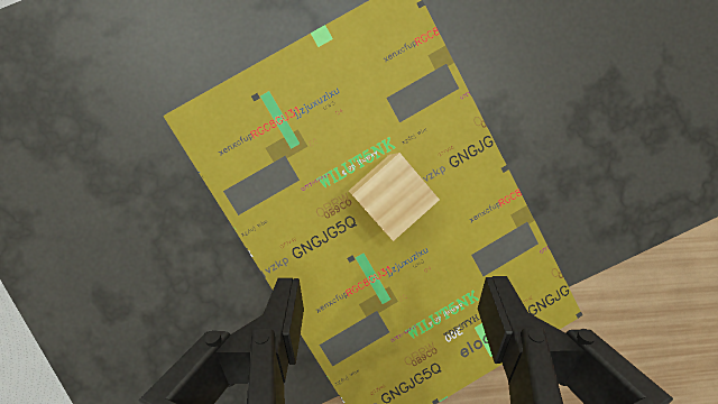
Between the block at (394, 195) and the book at (314, 231), the nearer to the camera turns out to be the block.
Between the book at (314, 231) and the spot at pixel (516, 136), the distance is 0.155 m.
Between the spot at pixel (657, 369) and the spot at pixel (106, 238), the one that lies farther from the camera is the spot at pixel (657, 369).
In this image, the depth of the spot at pixel (684, 29) is roughly 0.264 m.
